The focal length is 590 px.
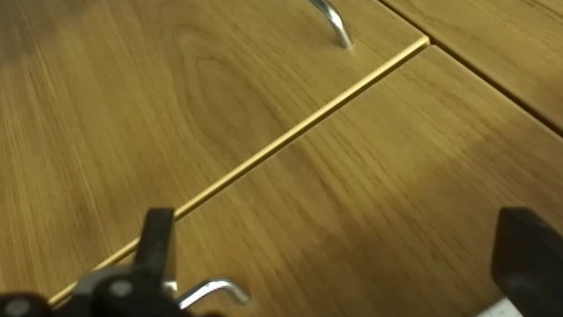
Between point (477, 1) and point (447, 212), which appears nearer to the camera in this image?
point (447, 212)

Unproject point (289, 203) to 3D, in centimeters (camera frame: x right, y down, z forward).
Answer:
(0.4, 2.6, 34.2)

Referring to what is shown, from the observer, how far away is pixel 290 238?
1.074 feet

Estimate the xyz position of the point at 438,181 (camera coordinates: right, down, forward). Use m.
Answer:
(0.080, 0.012, 0.316)

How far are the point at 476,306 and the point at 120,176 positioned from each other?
9.75 inches

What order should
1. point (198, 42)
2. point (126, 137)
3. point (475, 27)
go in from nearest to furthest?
point (475, 27) → point (126, 137) → point (198, 42)

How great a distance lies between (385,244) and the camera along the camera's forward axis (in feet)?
1.00

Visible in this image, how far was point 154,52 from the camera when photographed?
0.49 metres

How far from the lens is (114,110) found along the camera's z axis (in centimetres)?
46.0

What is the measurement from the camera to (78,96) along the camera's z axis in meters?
0.49

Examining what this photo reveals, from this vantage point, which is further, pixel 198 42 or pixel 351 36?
pixel 198 42

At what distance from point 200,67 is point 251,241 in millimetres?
169

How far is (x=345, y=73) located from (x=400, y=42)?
0.125 ft

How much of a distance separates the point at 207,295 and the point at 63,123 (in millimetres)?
232

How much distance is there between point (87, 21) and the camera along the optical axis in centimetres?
56.6

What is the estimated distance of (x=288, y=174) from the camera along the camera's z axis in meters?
0.35

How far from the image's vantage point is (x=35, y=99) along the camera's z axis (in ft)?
1.69

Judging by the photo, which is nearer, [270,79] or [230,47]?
[270,79]

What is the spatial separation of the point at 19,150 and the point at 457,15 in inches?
13.81

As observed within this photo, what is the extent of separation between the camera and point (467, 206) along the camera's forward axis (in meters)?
0.30

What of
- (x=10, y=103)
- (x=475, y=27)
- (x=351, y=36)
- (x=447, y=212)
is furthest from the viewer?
(x=10, y=103)

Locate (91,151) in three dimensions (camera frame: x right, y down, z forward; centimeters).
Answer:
(-14.4, -0.5, 43.9)

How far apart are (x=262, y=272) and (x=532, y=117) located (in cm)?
16.1
